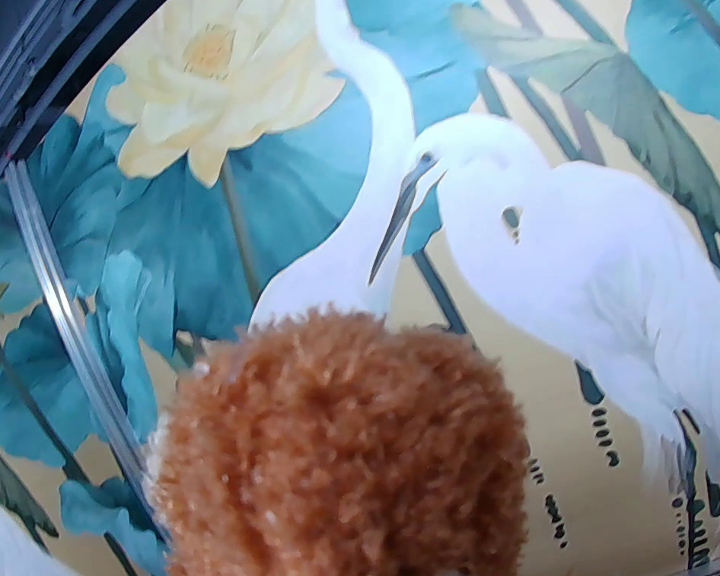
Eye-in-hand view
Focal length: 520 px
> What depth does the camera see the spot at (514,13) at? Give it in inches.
~16.5 inches
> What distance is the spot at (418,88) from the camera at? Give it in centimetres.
~47.6 centimetres
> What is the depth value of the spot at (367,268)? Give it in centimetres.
~54.1 centimetres
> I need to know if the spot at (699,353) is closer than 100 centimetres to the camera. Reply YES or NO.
YES
